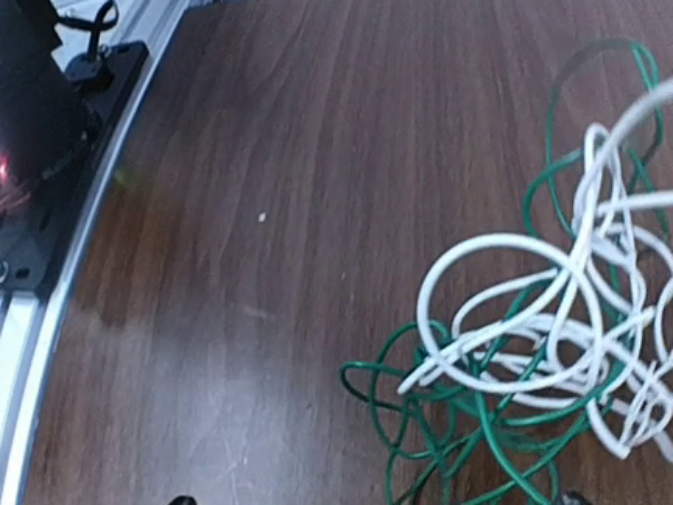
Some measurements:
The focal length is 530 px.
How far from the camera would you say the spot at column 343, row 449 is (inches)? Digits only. 7.5
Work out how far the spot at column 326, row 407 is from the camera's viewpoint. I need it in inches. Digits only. 7.9
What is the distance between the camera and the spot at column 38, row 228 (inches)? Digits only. 10.4
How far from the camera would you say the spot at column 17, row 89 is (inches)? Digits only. 9.5
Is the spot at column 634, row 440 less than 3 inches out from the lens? no
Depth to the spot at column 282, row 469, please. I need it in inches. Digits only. 7.5
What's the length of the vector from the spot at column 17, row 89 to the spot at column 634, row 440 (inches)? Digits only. 13.1
